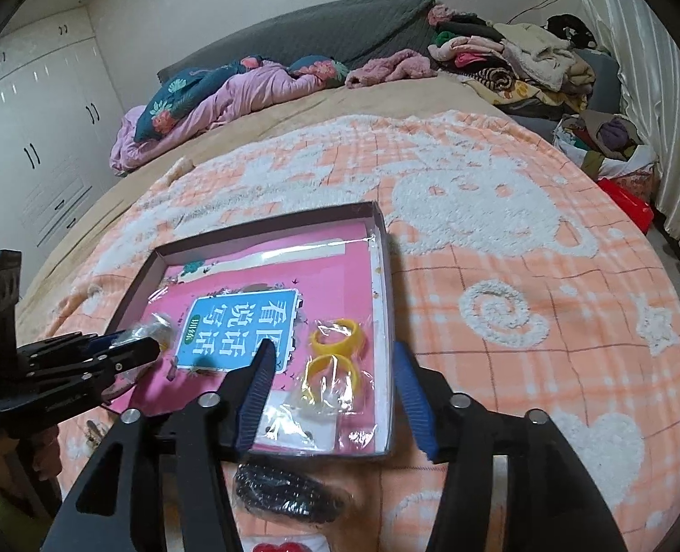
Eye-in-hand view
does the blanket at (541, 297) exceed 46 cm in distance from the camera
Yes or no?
no
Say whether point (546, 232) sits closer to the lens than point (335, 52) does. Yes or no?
yes
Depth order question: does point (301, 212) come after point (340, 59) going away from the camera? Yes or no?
no
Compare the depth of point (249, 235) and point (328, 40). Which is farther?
point (328, 40)
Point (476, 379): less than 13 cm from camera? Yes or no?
no
